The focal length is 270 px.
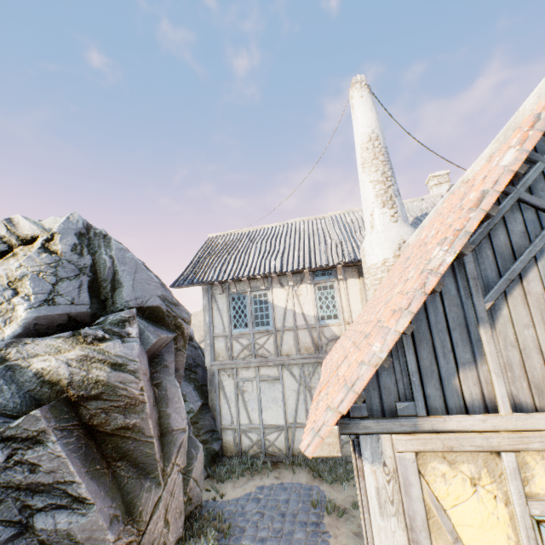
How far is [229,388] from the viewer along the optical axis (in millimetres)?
9125

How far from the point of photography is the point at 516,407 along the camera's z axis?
225 centimetres

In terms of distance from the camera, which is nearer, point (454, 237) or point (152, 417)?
point (454, 237)

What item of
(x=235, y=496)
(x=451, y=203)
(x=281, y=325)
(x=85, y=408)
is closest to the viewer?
(x=451, y=203)

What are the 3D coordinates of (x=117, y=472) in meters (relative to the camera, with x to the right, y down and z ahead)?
(-2.59, 3.34, 4.56)

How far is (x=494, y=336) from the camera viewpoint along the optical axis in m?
2.37

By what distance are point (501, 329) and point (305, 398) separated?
7132 mm

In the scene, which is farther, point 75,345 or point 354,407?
point 75,345

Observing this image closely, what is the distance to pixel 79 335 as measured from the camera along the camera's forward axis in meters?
4.86

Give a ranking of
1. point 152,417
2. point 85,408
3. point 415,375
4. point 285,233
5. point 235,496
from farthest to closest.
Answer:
point 285,233 > point 235,496 > point 152,417 > point 85,408 > point 415,375

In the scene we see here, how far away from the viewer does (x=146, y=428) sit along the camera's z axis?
190 inches

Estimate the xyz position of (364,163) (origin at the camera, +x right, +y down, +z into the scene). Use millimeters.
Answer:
(2916, -3454, 8602)

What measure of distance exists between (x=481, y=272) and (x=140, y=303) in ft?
20.1

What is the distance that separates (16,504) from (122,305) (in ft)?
10.7

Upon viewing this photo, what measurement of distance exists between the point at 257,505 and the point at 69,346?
18.1 ft

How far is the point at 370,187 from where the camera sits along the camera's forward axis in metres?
8.33

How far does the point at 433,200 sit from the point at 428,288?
11108 millimetres

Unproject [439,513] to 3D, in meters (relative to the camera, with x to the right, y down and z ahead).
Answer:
(1.34, 1.93, 2.19)

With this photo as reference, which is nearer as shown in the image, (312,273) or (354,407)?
(354,407)

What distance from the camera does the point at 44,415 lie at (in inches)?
151

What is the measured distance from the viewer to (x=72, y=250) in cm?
596

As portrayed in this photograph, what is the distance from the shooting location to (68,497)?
12.5ft

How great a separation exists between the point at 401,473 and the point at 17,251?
7.93 m
